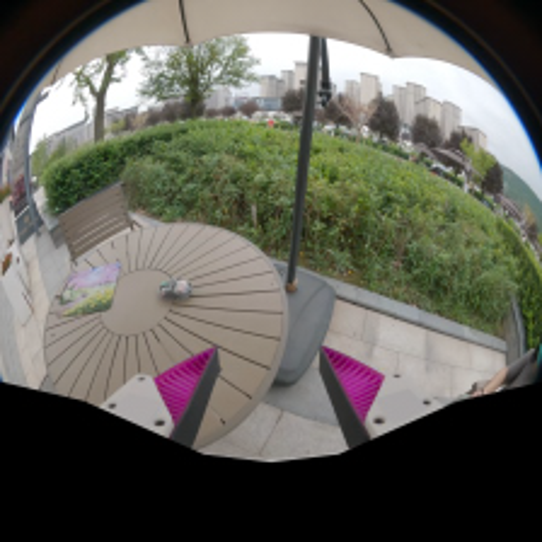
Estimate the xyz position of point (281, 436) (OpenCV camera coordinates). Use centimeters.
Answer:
(6.0, 94.0, 91.3)

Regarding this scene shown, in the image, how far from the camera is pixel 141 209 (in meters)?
2.514

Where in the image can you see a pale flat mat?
[90, 298]

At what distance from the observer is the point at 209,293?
21.54 inches

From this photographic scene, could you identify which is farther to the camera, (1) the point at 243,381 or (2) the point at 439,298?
(2) the point at 439,298

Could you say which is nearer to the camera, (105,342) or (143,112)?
(105,342)

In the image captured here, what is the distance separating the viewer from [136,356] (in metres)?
0.379

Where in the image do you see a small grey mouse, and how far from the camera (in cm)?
(175,289), 51.8 cm

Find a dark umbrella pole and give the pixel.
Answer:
(303, 170)

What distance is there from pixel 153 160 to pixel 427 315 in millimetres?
3857

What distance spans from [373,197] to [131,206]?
3.173m

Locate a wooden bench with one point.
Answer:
(93, 223)

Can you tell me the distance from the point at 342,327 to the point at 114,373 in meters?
1.493

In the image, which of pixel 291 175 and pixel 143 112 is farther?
pixel 143 112

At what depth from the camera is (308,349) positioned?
47.44 inches

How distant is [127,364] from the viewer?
358 millimetres

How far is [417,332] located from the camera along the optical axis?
57.95 inches

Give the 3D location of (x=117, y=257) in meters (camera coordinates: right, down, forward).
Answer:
(-0.569, -0.046, 0.629)

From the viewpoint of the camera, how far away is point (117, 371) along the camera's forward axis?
0.337 m

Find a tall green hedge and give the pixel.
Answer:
[364, 194]

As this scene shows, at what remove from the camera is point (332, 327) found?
4.944ft

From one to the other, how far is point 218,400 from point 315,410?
985mm

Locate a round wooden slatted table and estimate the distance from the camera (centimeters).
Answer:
(206, 327), 46.7 centimeters
